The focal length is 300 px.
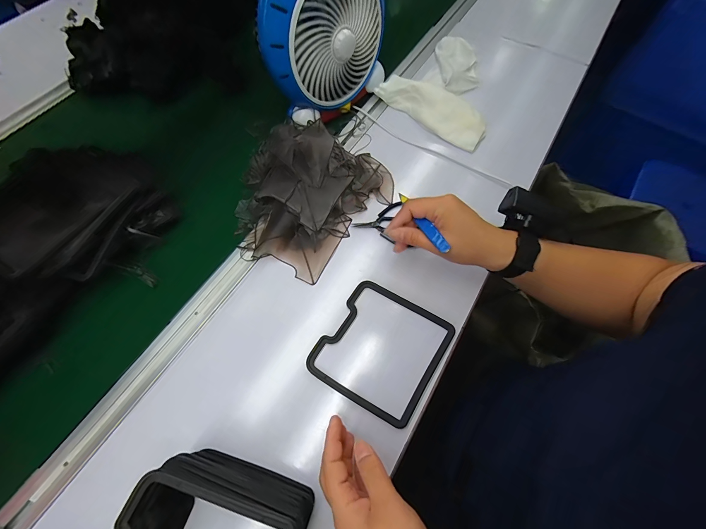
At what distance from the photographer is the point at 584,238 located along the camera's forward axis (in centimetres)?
74.8

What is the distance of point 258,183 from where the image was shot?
0.503m

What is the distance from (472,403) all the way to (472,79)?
0.588m

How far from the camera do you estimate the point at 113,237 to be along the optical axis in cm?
41.1

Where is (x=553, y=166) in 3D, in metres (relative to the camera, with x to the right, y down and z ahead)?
(0.493, -0.241, 0.747)

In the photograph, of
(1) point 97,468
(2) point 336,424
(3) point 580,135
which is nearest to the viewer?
(2) point 336,424

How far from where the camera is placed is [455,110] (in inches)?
20.45

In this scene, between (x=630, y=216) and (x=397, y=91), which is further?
(x=630, y=216)

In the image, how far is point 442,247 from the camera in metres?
0.334

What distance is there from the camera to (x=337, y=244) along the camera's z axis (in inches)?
18.42

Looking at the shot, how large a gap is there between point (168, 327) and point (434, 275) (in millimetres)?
373

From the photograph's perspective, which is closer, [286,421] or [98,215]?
[286,421]

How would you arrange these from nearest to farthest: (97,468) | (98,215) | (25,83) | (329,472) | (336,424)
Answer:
(329,472) → (336,424) → (97,468) → (98,215) → (25,83)

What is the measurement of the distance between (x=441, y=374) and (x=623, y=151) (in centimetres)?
138.3

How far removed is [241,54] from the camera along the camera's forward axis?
66.2 cm

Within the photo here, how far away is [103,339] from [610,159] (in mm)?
1737

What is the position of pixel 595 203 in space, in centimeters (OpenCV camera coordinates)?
(57.9, -14.6, 72.4)

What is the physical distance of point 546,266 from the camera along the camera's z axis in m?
0.351

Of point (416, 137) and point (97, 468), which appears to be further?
point (416, 137)

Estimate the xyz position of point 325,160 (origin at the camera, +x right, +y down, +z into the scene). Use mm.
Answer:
(-42, -161, 467)

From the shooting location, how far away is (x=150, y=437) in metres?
0.377

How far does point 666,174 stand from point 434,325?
0.919 metres

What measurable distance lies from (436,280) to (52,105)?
768 mm
